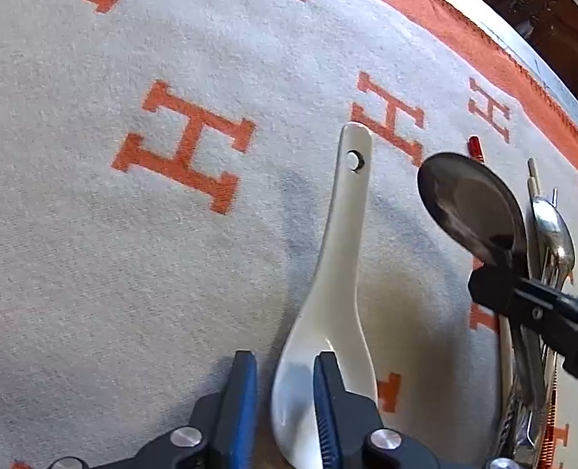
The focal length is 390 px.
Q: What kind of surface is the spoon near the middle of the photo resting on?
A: A patterned cloth
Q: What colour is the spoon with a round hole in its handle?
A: White
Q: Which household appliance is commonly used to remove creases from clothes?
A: An iron
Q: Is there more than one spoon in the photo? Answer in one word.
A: Yes
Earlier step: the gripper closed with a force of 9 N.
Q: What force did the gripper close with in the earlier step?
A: The gripper closed with a force of 9 N.
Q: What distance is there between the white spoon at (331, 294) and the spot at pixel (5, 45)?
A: 173 millimeters or so.
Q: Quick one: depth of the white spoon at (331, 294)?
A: It's about 137 millimeters away.
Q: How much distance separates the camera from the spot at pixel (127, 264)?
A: It's roughly 118 millimeters from the lens.
